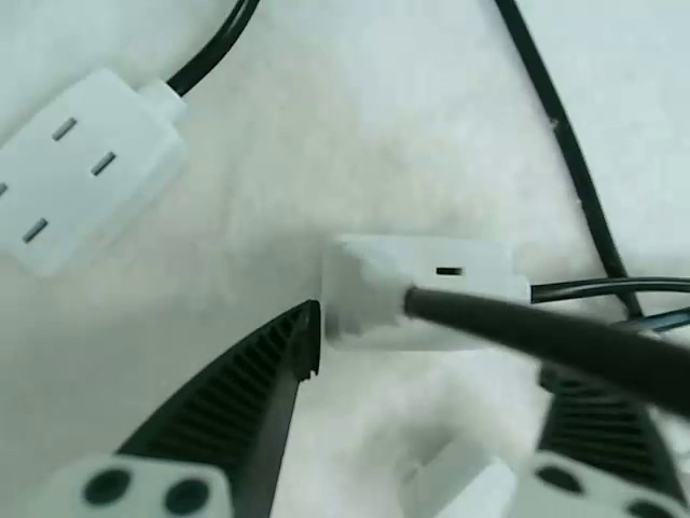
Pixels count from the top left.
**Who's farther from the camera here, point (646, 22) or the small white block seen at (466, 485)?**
point (646, 22)

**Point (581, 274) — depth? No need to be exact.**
15 centimeters

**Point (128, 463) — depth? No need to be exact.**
7 centimeters

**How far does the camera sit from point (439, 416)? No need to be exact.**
14 centimeters

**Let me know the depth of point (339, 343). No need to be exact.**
13 centimeters

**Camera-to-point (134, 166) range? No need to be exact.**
12 centimeters

